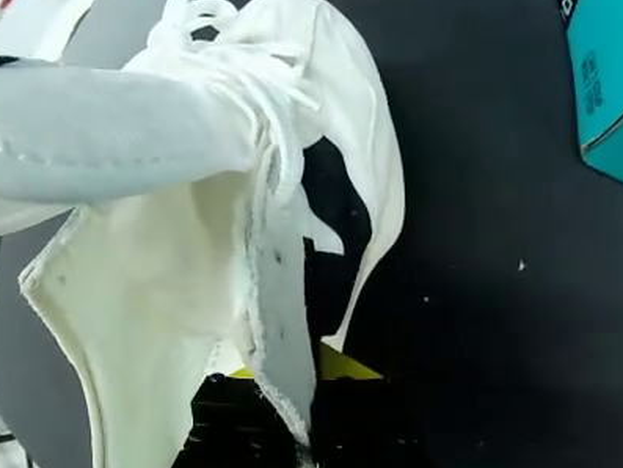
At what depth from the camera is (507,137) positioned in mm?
178

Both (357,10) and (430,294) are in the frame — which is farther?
(357,10)

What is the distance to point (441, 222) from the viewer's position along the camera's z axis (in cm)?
17.9

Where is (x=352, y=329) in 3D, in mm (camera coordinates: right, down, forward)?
(23, 53, 179)

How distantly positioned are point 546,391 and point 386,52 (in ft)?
0.81

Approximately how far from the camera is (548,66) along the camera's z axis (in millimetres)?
177

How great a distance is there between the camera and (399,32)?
20.7 cm

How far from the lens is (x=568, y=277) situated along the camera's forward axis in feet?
0.51

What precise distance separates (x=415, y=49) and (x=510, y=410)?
9.61 inches

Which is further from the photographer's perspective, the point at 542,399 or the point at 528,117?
the point at 528,117

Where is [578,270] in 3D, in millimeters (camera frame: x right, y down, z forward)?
(163, 24, 154)

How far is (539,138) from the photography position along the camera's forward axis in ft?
0.57

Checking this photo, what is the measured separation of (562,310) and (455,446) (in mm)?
102

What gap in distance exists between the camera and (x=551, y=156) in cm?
16.9

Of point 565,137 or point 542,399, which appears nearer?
point 542,399

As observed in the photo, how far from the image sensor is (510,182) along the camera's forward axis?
0.568 ft

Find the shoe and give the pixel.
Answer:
[196, 217]

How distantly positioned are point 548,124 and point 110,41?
12.64 inches
